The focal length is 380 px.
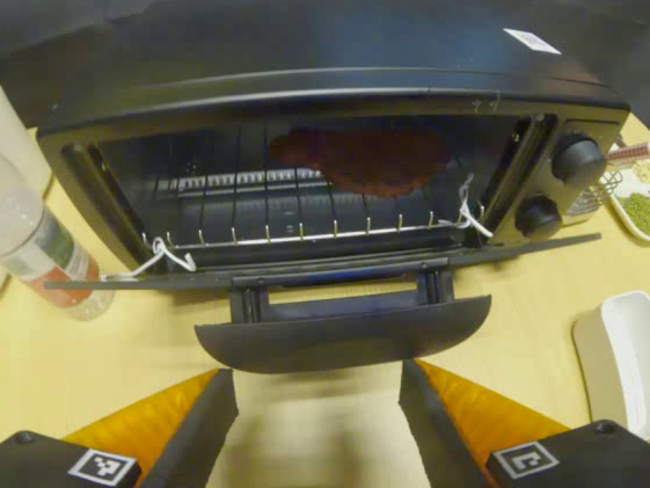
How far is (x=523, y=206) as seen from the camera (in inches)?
7.57

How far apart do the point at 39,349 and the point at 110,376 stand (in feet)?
0.263

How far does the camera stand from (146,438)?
87 millimetres

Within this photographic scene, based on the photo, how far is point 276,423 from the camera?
0.720ft

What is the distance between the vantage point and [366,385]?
0.770ft

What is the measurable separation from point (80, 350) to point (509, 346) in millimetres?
333

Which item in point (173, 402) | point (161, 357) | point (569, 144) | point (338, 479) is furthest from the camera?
point (161, 357)

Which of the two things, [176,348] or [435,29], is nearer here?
[435,29]

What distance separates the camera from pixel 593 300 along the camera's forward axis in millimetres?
264

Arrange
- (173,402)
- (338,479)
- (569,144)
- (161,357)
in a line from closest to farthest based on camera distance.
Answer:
1. (173,402)
2. (569,144)
3. (338,479)
4. (161,357)

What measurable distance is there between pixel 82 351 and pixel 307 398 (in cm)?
18.0

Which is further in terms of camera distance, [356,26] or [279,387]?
[279,387]

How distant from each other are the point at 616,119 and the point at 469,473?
0.184 meters

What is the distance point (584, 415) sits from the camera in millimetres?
208

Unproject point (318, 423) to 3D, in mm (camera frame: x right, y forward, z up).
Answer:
(-3, 220, -136)

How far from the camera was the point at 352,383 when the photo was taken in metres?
0.235

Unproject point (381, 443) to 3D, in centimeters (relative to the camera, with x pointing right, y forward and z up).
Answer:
(3.8, 21.1, -15.0)

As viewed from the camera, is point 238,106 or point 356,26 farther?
point 356,26

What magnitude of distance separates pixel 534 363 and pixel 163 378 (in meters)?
0.273

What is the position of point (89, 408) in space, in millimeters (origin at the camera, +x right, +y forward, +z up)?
(-172, 212, -146)

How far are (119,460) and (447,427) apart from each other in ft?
0.299

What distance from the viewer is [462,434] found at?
9.0 centimetres

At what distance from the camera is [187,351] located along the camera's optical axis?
245 mm
